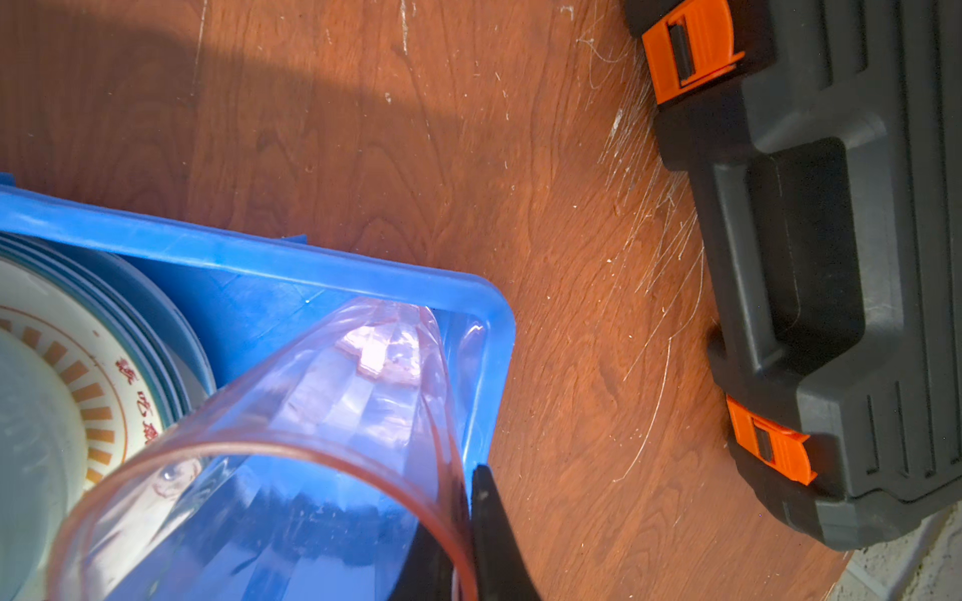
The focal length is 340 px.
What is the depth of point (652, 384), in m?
0.254
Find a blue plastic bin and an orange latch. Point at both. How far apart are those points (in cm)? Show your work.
Blue plastic bin: at (252, 289), depth ≈ 20.7 cm
Orange latch: at (689, 42), depth ≈ 16.2 cm
Difference in the image plane ≈ 26.3 cm
Depth difference = 20.7 − 16.2 = 4.5 cm
Distance = √(difference in the image plane² + depth difference²) = √(26.3² + 4.5²) = 26.7 cm
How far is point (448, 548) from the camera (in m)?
0.066
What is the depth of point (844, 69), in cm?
14.3
